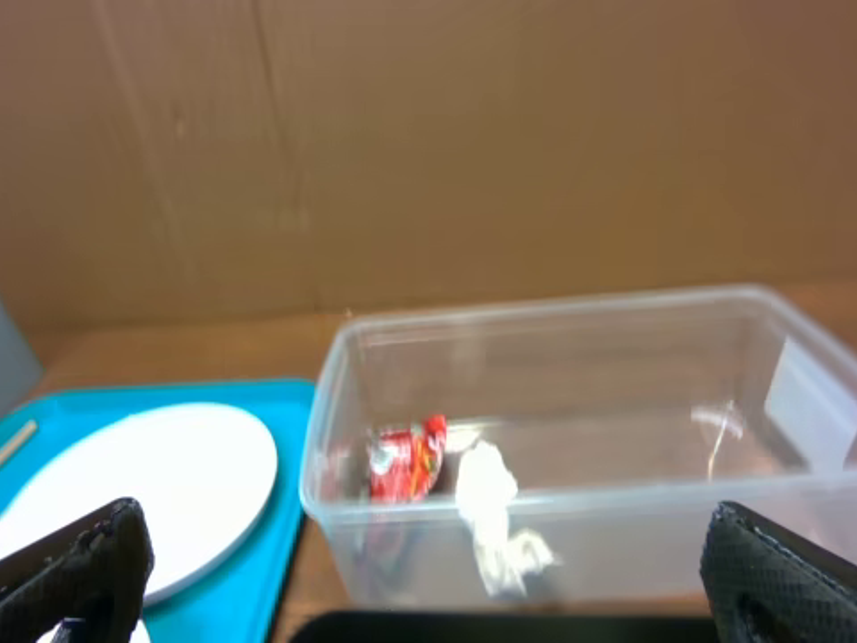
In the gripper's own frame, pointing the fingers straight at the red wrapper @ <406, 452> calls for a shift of 1.5 centimetres left and 19.5 centimetres down.
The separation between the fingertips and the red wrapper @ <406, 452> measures 33.8 centimetres.
